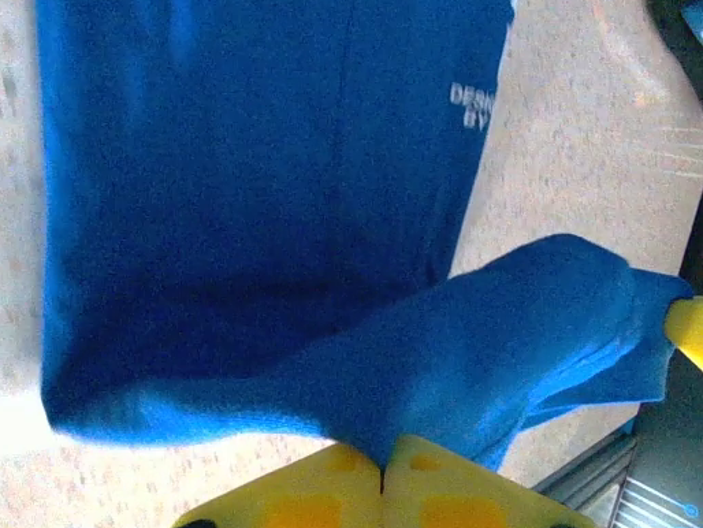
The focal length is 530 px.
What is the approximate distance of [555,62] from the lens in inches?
13.13

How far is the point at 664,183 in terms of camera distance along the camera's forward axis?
52.4 cm

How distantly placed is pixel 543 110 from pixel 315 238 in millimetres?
196

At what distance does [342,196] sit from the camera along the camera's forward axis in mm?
237

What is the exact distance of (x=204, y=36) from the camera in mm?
179

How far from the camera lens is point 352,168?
0.777 ft

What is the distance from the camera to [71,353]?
6.85 inches

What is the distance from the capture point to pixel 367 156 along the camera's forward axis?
24.1 cm

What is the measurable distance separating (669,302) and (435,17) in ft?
0.532

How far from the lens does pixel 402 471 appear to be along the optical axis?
0.075 meters

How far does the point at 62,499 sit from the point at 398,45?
0.226 meters

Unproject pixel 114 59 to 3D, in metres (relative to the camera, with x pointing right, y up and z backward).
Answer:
(-0.072, 0.062, -0.164)

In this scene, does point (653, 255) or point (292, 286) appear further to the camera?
point (653, 255)

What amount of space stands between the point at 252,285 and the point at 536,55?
0.745 feet

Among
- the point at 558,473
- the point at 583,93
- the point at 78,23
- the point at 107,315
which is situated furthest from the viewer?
the point at 558,473

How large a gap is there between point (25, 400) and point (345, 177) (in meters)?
0.146

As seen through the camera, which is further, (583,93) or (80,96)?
(583,93)

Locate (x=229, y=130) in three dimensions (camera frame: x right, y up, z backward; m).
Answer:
(-0.044, 0.048, -0.195)

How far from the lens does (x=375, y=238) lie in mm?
258

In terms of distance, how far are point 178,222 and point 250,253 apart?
0.033 metres

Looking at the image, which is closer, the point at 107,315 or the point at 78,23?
the point at 78,23

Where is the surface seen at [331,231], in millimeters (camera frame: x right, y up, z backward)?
(-9, 14, -238)

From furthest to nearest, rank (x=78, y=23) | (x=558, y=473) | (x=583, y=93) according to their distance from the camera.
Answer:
(x=558, y=473)
(x=583, y=93)
(x=78, y=23)
